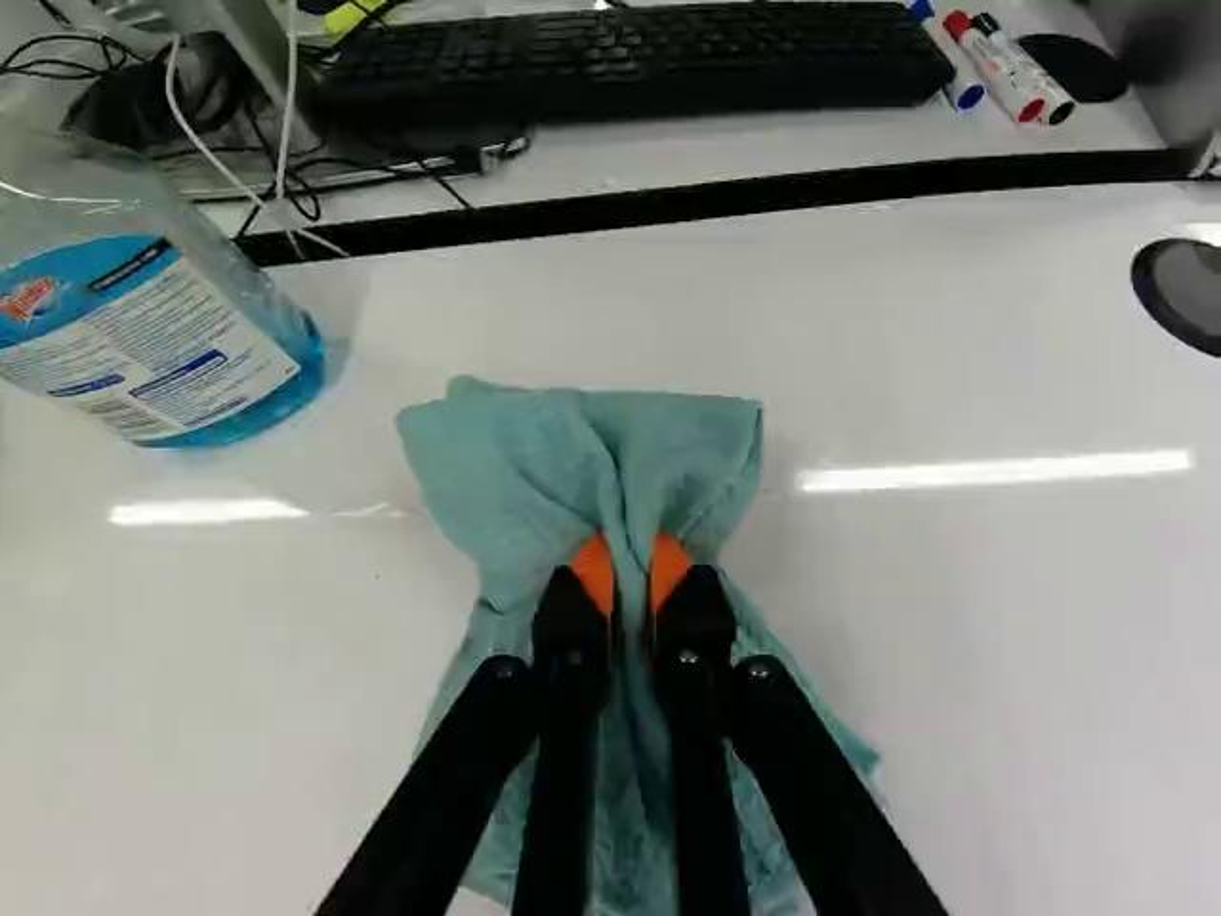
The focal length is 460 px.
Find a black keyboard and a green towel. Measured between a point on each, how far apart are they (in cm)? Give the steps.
Black keyboard: pixel (701, 58), depth ≈ 30.5 cm
Green towel: pixel (527, 472), depth ≈ 17.6 cm
Offset in the image plane ≈ 29.6 cm
Depth offset = 30.5 - 17.6 = 12.9 cm
Straight-line distance = √(offset in the image plane² + depth offset²) = √(29.6² + 12.9²) = 32.3 cm
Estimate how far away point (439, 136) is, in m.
0.320
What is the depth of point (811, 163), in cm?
30.2
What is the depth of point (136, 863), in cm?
17.6
